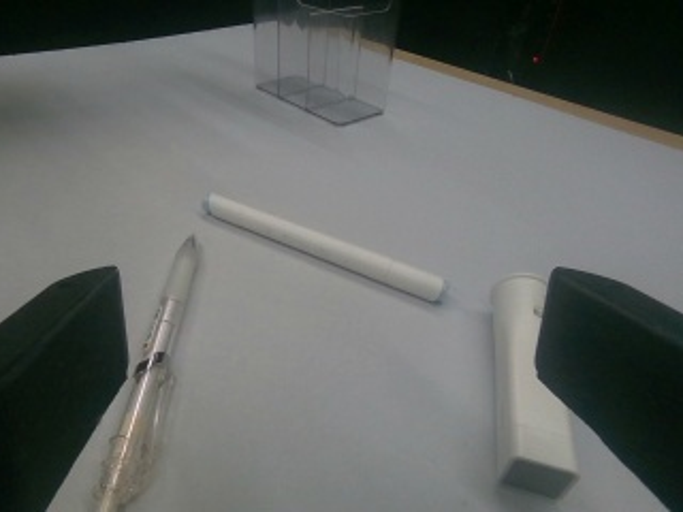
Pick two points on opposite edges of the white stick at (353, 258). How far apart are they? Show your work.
Actual size ≈ 13.9 cm
Endpoints: (206, 203), (442, 292)
Size in pixels = √((442 − 206)² + (292 − 203)²) = 252 px
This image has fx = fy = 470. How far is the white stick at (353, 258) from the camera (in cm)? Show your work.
Distance from the camera = focal length × actual size ÷ size in pixels = 470 × 13.9 ÷ 252 = 25.9 cm
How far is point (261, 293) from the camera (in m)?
0.227
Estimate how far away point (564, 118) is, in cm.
42.2
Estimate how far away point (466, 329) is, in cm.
21.1
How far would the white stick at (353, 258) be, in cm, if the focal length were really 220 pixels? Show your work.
Distance from the camera = focal length × actual size ÷ size in pixels = 220 × 13.9 ÷ 252 = 12.1 cm
